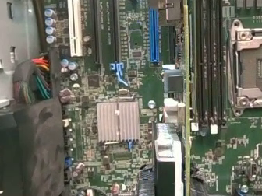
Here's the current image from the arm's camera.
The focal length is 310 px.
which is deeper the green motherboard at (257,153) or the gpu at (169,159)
It's the green motherboard.
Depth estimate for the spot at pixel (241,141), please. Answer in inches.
13.0 inches.
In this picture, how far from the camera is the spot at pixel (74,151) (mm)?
Looks like 347 millimetres.
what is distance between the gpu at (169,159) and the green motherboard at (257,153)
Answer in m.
Roughly 0.244 metres in a straight line.
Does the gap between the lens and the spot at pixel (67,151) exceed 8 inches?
Yes.
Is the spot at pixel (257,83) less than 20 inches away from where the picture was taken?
Yes.
